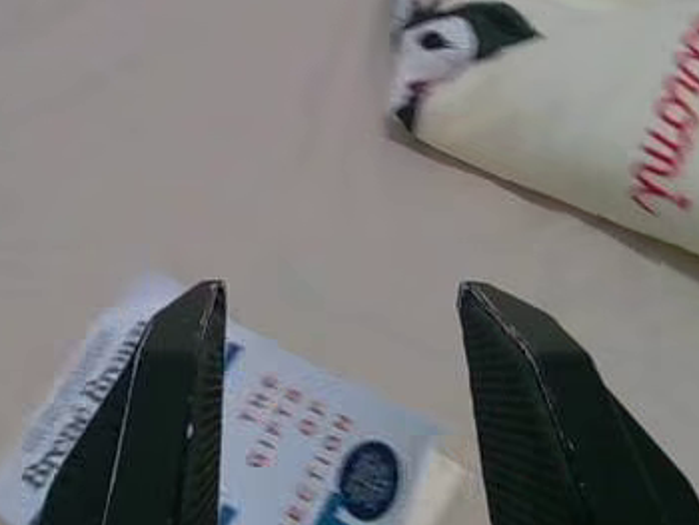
Q1. How do the surface at (300,102) and the surface at (542,370) compare, which is closer to the camera? Answer in JSON.
A1. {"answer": "surface at (542,370)"}

Q2. How much is the distance from the surface at (300,102) to the surface at (4,282) (millimeters)? Answer in JSON.
A2. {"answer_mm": 243}

Q3. what depth is the surface at (4,282) at
In millimeters, please. Answer in JSON.
A3. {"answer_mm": 496}

Q4. depth from camera for the surface at (542,368)
In millimeters, please. Answer in JSON.
A4. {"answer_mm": 88}

Q5. Is the surface at (14,430) located more distant from the camera compared to the surface at (230,260)? Answer in JSON.
A5. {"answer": false}

Q6. The surface at (362,500) is how far from the camera (millimeters)? Answer in JSON.
A6. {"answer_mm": 370}

